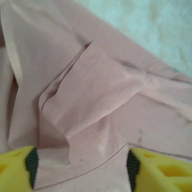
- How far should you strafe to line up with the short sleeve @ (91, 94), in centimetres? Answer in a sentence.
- Laterally, the short sleeve @ (91, 94) lies away from the gripper tips by 1.2 cm right.
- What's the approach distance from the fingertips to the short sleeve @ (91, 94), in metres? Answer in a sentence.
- Projected onto the approach axis, the distance from the fingertips to the short sleeve @ (91, 94) comes to 0.114 m.
